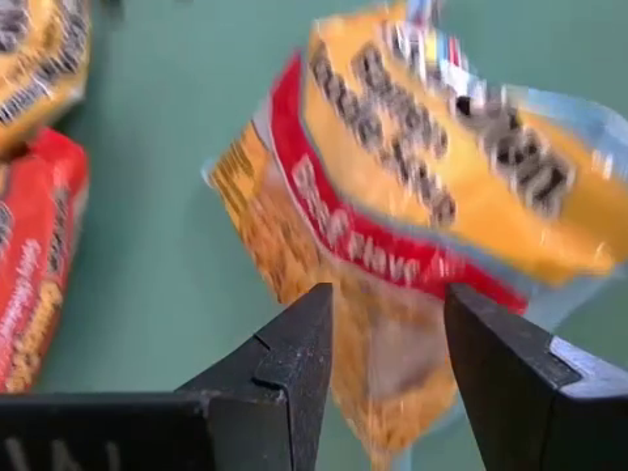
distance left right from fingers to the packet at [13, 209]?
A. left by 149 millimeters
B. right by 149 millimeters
A
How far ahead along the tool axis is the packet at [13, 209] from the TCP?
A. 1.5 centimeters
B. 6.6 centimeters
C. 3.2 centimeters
B
